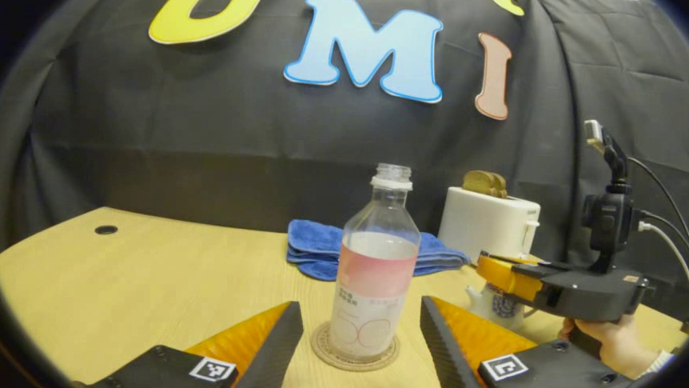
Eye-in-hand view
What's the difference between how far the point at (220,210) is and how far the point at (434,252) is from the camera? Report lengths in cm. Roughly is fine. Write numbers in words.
Nine centimetres.
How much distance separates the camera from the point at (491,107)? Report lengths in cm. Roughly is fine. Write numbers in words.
Fifty-seven centimetres.
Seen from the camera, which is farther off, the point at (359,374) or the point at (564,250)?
The point at (564,250).
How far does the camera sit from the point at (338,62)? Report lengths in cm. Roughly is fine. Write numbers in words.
Fifty centimetres.
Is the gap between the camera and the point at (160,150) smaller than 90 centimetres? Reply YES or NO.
YES.
